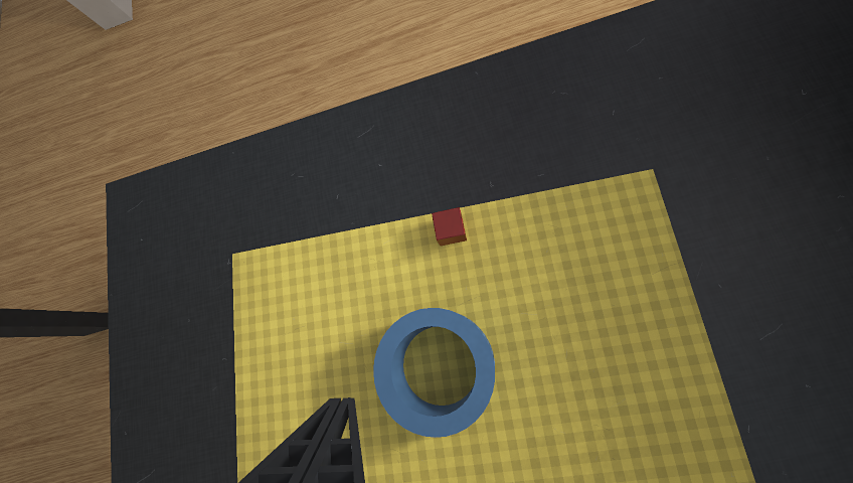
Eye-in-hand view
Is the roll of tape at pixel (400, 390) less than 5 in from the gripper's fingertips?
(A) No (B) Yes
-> (A)
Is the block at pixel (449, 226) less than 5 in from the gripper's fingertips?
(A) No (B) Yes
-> (A)
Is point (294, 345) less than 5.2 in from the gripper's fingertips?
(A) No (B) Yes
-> (A)
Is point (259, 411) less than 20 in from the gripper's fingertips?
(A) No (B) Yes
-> (B)
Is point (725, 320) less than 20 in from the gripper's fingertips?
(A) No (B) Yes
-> (B)
